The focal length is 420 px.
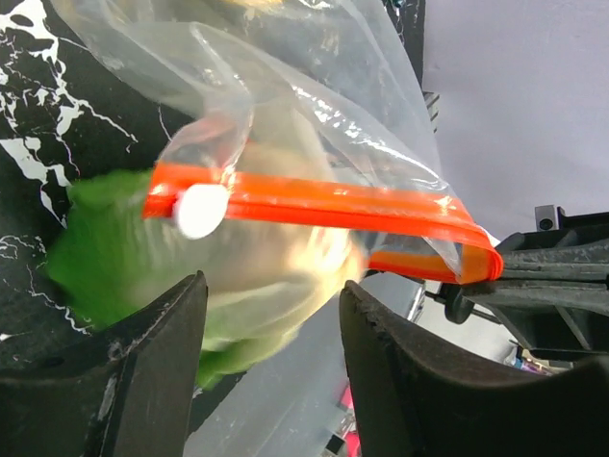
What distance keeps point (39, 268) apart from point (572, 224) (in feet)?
0.957

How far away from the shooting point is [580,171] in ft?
2.015

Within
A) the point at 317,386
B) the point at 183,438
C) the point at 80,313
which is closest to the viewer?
the point at 183,438

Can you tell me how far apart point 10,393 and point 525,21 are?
0.648 m

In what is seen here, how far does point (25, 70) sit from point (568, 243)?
0.890ft

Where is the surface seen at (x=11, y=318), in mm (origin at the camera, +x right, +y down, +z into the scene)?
(-169, 52, 227)

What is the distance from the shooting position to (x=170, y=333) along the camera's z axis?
0.102 meters

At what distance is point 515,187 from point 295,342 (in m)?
0.438

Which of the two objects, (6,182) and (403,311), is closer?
(6,182)

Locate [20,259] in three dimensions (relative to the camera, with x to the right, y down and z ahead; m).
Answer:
(-0.160, 0.017, 0.222)

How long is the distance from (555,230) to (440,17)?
48.4 centimetres

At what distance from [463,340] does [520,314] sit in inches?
103.04

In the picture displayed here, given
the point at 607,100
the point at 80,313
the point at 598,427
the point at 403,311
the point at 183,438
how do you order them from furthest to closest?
1. the point at 403,311
2. the point at 607,100
3. the point at 80,313
4. the point at 183,438
5. the point at 598,427

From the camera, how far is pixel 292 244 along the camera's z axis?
0.155 m

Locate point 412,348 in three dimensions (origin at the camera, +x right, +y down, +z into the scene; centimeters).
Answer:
(2.1, 2.4, 8.4)

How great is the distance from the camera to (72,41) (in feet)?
0.701

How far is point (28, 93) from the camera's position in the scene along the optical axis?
20.3 centimetres

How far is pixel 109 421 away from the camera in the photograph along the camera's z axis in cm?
6.6

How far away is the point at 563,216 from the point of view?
0.219m

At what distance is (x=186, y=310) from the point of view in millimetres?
117

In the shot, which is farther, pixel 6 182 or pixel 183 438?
pixel 6 182

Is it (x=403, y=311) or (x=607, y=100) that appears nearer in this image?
(x=607, y=100)

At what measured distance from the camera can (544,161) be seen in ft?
2.084
